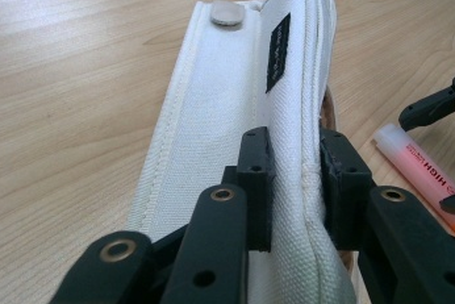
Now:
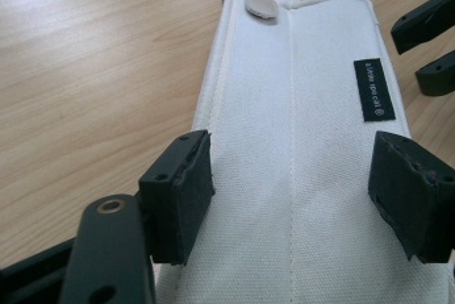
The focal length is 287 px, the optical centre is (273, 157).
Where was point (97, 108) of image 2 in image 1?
[86, 109]
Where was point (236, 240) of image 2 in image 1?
hidden
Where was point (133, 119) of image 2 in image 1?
[121, 121]
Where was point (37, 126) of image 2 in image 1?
[23, 124]
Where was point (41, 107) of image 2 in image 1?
[27, 104]
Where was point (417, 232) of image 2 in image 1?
on the gripper
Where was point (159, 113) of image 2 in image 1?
[147, 118]
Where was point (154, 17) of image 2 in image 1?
[145, 20]
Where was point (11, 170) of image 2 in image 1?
out of view
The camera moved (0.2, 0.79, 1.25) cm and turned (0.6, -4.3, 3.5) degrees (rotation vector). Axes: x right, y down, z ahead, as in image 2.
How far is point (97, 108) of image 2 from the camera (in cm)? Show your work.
Same point in image 1: (86, 109)
Lens distortion: small
With the camera's turn undone = (86, 109) rotated by (-0.6, 4.3, -3.5) degrees = (113, 124)
Disparity in x = 113 − 97 = 16 px
Pixels from centre = 113 − 273 = -160 px
Depth = (focal length × move right − pixels from centre × move ahead) / disparity = (287 × 0.2 − (-160) × 1.25) / 16 = (57.4 − (-200)) / 16 = 257.4 / 16 = 16.1 cm
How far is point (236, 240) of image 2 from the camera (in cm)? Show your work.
Same point in image 1: hidden, so can't triangulate
Depth by eye ≈ 8.9 cm
